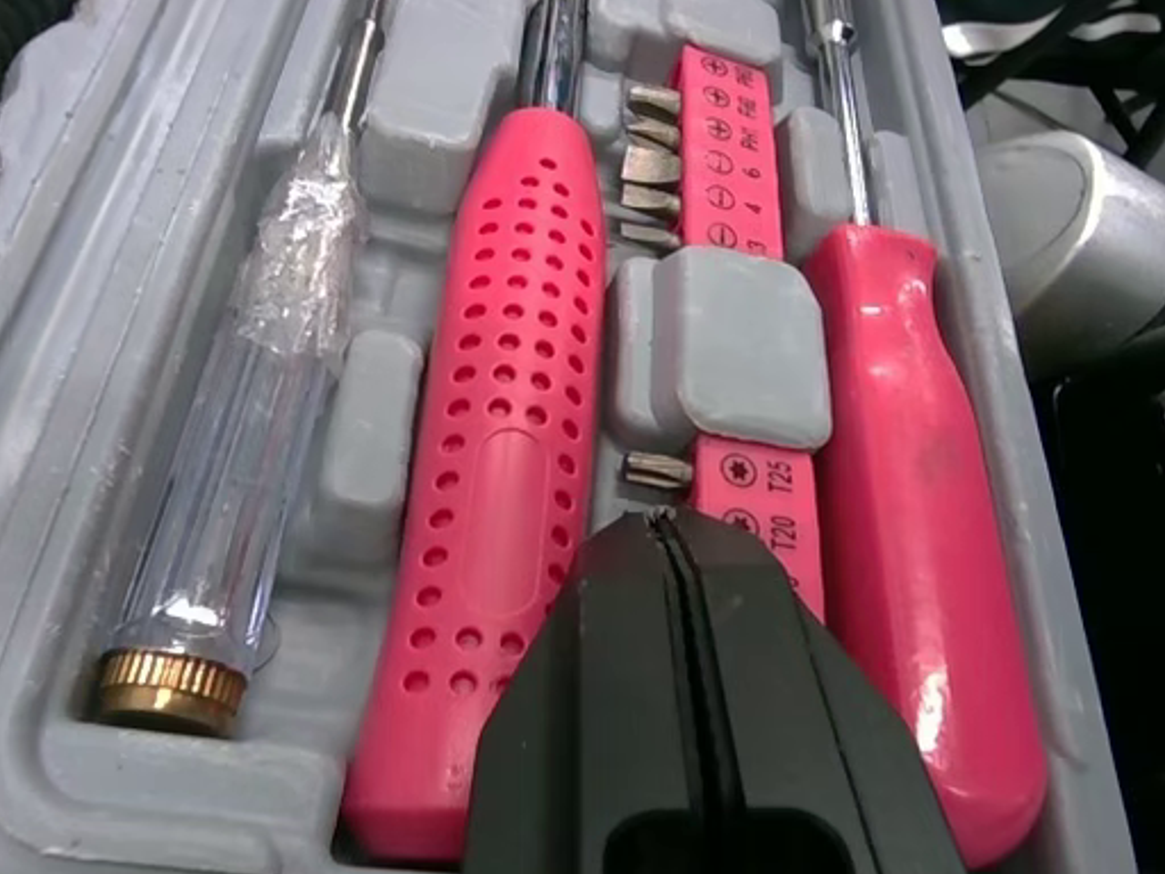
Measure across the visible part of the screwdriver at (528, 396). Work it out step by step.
True size ~ 2.0 cm
Endpoints: (429, 377), (597, 410)
Size in pixels = sqrt((597 - 429)**2 + (410 - 377)**2) = 171 px
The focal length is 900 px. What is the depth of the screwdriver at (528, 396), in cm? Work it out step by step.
Depth = focal length * true size / size in pixels = 900 * 2.0 / 171 = 10.5 cm
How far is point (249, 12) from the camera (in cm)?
12.1
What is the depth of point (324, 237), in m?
0.110
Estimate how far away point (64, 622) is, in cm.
8.0
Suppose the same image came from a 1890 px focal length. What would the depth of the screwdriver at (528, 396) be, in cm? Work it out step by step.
Depth = focal length * true size / size in pixels = 1890 * 2.0 / 171 = 22.1 cm
